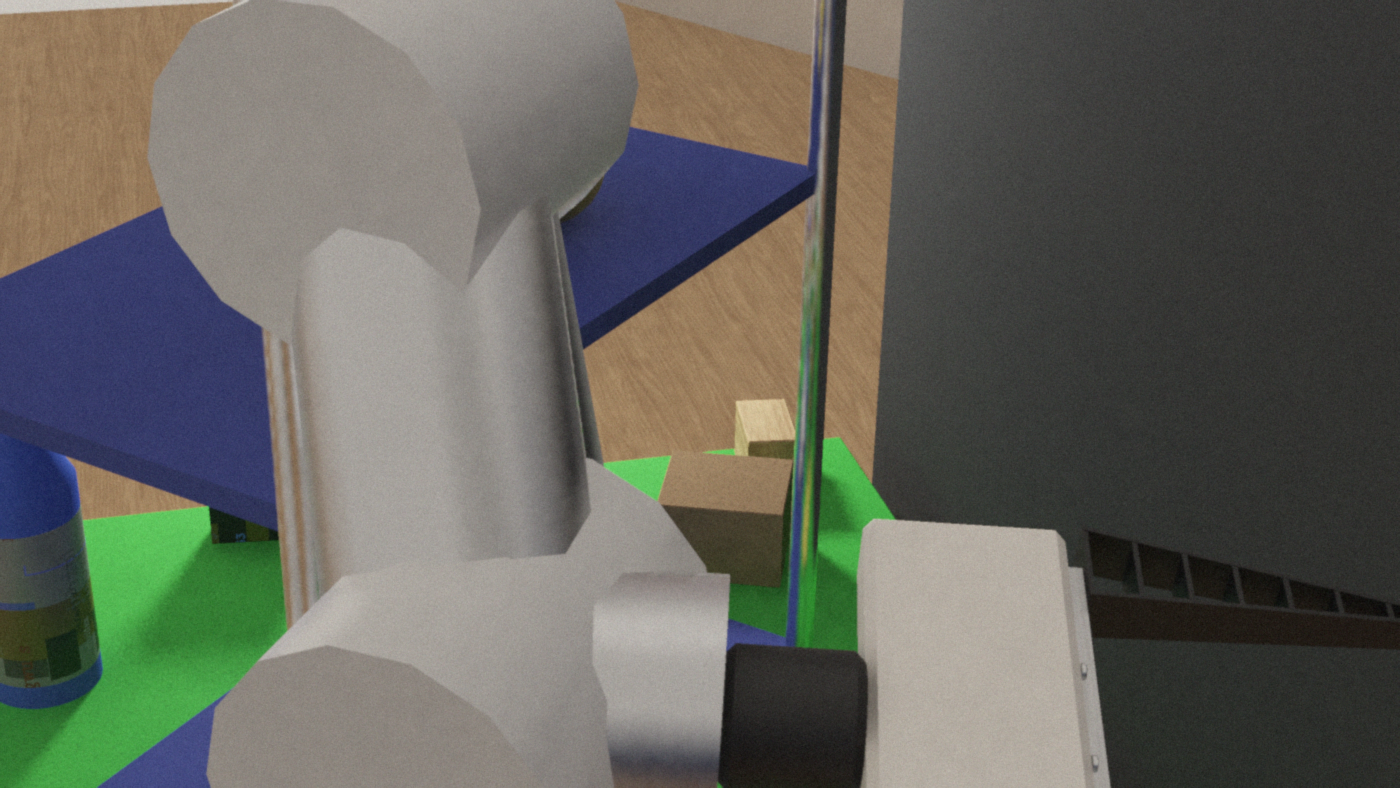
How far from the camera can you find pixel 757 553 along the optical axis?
1.326m

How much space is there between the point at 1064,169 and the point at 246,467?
0.547 m

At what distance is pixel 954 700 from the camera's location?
580mm

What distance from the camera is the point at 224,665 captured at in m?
1.247

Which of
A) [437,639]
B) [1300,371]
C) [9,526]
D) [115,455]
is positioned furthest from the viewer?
[9,526]

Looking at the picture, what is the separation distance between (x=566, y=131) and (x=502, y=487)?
114mm

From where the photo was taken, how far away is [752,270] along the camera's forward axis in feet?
13.034

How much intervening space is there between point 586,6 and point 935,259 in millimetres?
773

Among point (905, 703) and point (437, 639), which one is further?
point (905, 703)

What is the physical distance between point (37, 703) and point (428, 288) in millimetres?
731

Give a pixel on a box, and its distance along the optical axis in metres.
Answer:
[732, 512], 1.315 metres

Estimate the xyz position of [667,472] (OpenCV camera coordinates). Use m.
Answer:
(-0.021, 0.052, 1.358)

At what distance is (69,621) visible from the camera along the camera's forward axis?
119.1 centimetres

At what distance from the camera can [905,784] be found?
55.6cm

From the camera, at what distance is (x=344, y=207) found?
0.579 m

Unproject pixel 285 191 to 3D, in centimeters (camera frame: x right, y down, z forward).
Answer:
(-11.7, -5.7, 58.4)

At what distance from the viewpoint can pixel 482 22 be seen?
0.586 meters

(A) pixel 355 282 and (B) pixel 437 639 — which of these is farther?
(A) pixel 355 282
